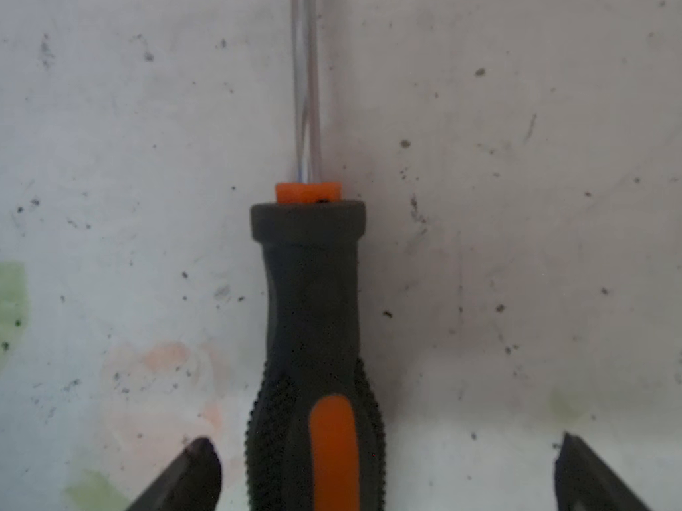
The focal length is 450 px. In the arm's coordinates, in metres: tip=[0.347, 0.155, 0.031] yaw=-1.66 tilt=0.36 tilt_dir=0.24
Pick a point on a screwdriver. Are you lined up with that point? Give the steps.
Screwdriver: at (315, 430)
Where the gripper would land: (381, 456)
Offset right in the picture ≈ -0.012 m
Offset up in the picture ≈ 0.010 m
Picture right, in the arm's axes = (cos(yaw), sin(yaw)) = (cos(-1.66), sin(-1.66)) = (-0.089, -0.996)
Picture up, in the arm's axes = (-sin(yaw), cos(yaw)) = (0.996, -0.089)
Move = offset right × picture right + offset up × picture up = -0.012 × (-0.089, -0.996) + 0.010 × (0.996, -0.089) = (0.011, 0.011) m
Target = tip + move = (0.347, 0.155) + (0.011, 0.011) = (0.358, 0.166) m
Distance to move = √(0.011² + 0.011²) = 0.016 m
Lined up (within 0.02 m)? 0.016 < 0.02, so yes
